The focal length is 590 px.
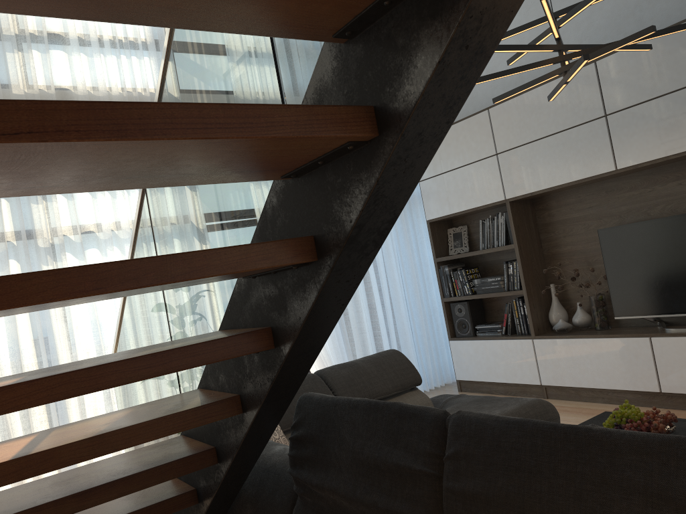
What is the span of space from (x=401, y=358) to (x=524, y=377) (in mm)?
1710

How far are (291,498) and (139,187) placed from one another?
1106mm

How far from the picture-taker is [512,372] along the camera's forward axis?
516 cm

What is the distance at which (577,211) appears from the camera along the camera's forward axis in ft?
15.8

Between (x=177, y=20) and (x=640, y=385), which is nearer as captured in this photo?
(x=177, y=20)

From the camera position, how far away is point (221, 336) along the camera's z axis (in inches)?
52.2

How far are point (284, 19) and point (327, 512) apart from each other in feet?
4.08

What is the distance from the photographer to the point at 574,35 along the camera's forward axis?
465 centimetres

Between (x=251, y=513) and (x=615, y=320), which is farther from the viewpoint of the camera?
(x=615, y=320)

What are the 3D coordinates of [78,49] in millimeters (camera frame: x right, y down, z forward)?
(-2010, -1573, 4507)

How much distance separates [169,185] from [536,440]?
2.57 ft

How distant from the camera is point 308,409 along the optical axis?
167 centimetres

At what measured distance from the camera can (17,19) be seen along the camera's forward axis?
4319 mm

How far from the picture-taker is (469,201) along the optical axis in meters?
5.30

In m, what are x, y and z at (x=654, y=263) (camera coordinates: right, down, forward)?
(2.21, 0.05, 4.22)

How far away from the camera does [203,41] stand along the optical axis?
158 centimetres

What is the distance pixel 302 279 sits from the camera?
48.2 inches

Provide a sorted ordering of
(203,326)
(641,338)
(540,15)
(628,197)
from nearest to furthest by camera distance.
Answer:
(203,326)
(641,338)
(628,197)
(540,15)

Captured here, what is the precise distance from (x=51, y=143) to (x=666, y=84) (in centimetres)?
405

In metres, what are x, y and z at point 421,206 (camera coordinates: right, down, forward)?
(0.83, -0.53, 6.23)

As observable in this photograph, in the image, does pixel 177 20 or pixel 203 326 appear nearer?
pixel 177 20

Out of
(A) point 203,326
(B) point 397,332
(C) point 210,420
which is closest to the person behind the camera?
(C) point 210,420

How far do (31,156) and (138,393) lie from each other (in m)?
2.08
